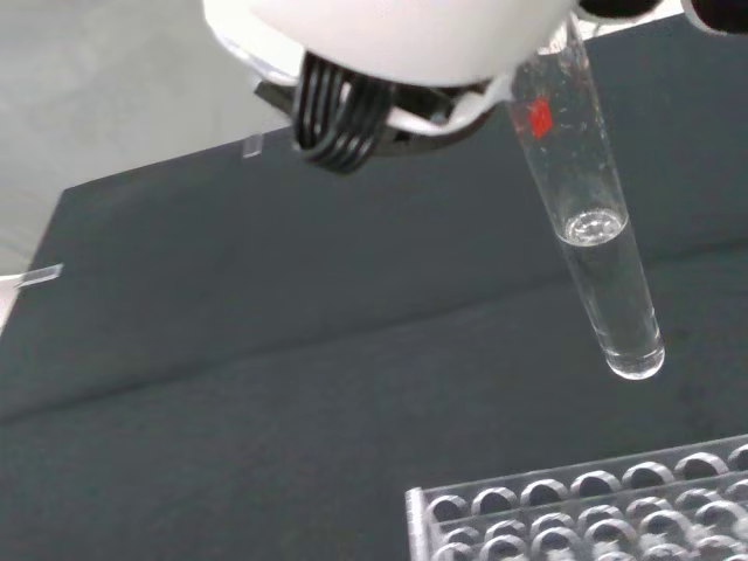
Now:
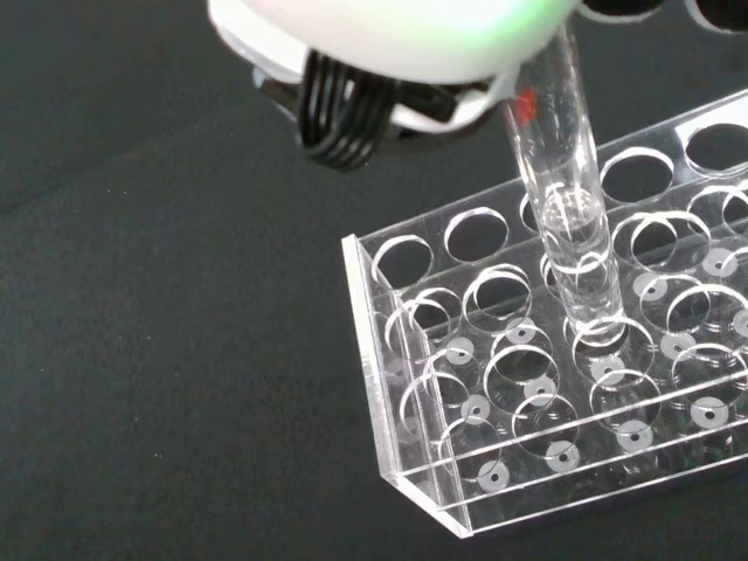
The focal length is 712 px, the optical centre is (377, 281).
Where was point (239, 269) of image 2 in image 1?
[315, 473]
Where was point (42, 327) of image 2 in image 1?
[158, 489]
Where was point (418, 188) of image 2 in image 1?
[454, 439]
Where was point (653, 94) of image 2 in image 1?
[623, 406]
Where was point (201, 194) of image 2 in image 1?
[293, 406]
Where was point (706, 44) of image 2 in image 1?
[662, 378]
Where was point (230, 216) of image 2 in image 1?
[313, 429]
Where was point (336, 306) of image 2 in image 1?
[385, 518]
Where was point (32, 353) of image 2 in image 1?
[148, 509]
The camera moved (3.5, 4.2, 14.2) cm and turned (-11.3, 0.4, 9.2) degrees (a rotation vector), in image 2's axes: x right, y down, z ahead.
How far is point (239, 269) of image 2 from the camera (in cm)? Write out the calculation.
In image 1: (315, 473)
Lens distortion: small
Corrected for the turn = (315, 473) rotated by (11.3, -0.4, -9.2) degrees = (332, 336)
Disparity in x = 332 - 239 = 93 px
Pixels from centre = 332 - 377 = -45 px
Depth = (focal length * move right - pixels from centre * move ahead) / disparity = (712 * 3.5 - (-45) * 14.2) / 93 = (2492 - (-639)) / 93 = 3131 / 93 = 33.7 cm
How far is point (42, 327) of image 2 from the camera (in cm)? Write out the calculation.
In image 1: (158, 489)
Lens distortion: small
Corrected for the turn = (158, 489) rotated by (11.3, -0.4, -9.2) degrees = (185, 375)
Disparity in x = 185 - 42 = 143 px
Pixels from centre = 185 - 377 = -192 px
Depth = (focal length * move right - pixels from centre * move ahead) / disparity = (712 * 3.5 - (-192) * 14.2) / 143 = (2492 - (-2726.4)) / 143 = 5218.4 / 143 = 36.5 cm
